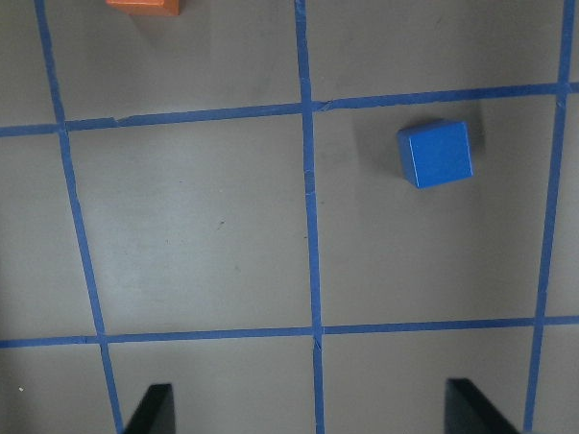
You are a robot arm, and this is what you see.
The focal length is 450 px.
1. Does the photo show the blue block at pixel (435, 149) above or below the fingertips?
above
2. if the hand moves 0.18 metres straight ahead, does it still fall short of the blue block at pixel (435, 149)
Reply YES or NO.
YES
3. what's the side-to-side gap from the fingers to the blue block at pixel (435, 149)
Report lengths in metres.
right: 0.125 metres
